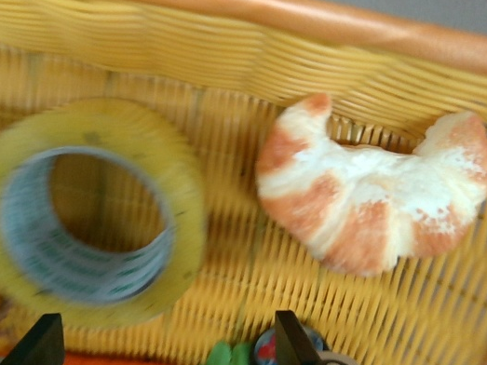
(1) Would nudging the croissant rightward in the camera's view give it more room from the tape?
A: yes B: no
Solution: A: yes
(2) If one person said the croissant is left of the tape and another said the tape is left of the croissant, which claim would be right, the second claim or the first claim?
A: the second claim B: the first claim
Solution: A: the second claim
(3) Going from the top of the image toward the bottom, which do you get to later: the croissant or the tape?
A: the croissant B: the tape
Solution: B: the tape
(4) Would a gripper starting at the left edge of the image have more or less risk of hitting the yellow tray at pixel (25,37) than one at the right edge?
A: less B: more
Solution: B: more
